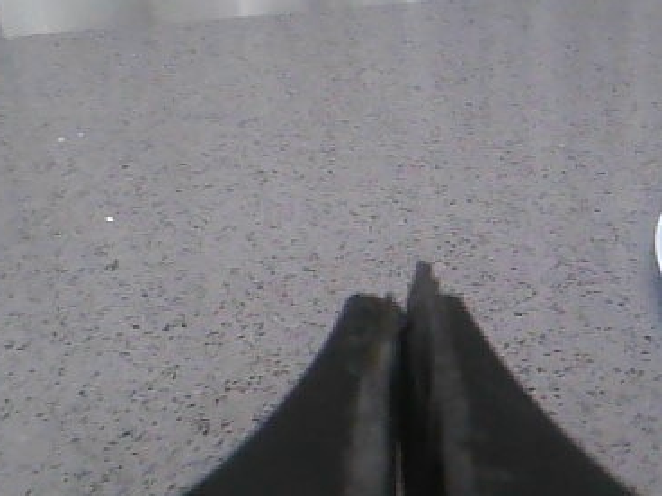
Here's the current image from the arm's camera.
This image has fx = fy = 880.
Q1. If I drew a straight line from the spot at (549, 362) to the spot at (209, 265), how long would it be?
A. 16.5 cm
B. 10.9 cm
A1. A

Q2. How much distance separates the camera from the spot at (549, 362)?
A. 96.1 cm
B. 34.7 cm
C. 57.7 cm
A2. B

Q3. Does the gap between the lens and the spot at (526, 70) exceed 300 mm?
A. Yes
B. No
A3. A

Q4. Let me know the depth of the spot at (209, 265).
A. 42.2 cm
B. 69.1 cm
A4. A

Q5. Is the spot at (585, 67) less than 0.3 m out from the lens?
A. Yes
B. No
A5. B

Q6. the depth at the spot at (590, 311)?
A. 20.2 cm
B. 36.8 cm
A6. B

